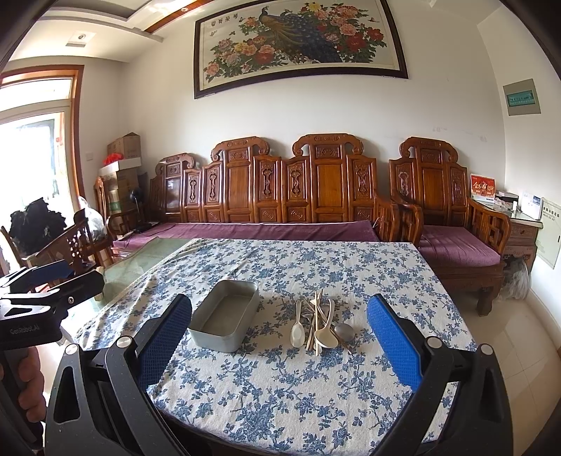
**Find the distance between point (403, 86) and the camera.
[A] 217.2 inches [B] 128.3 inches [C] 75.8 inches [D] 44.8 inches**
[D] 44.8 inches

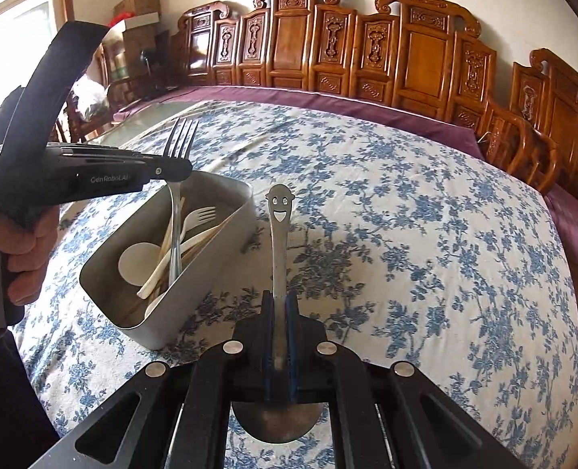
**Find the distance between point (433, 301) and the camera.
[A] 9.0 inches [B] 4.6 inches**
[A] 9.0 inches

